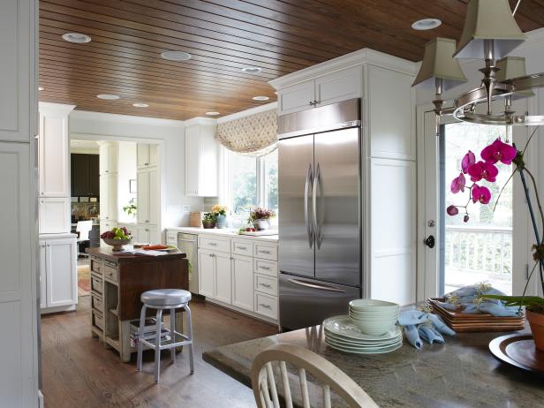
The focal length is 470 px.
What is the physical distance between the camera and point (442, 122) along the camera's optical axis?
12.1ft

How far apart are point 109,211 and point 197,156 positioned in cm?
334

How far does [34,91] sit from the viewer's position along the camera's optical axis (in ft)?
7.11

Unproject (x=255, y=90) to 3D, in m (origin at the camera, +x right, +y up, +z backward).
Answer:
(-0.17, 1.15, -4.74)

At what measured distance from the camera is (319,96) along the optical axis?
3934mm

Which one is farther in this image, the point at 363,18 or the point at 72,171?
the point at 72,171

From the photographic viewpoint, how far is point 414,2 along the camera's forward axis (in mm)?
2617

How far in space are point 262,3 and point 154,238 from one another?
4.53 meters

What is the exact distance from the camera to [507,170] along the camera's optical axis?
3.34 meters

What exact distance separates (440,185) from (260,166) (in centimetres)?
266

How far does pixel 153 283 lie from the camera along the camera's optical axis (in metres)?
3.66

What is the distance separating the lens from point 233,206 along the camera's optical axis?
6.40m

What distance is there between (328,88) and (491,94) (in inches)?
105

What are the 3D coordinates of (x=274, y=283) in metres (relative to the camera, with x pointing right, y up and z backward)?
(0.02, -0.79, -4.62)

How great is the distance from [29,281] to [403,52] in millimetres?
2954

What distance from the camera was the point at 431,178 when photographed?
3777 millimetres

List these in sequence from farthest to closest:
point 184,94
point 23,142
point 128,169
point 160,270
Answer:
point 128,169
point 184,94
point 160,270
point 23,142

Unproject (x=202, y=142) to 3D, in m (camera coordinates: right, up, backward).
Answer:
(-0.94, 0.84, -6.36)

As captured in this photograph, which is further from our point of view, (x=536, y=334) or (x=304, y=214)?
(x=304, y=214)

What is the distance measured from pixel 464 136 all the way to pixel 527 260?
3.45ft

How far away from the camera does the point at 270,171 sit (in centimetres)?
580

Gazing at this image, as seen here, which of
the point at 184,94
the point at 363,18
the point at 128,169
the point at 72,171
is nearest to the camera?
the point at 363,18

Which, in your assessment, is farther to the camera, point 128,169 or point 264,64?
point 128,169
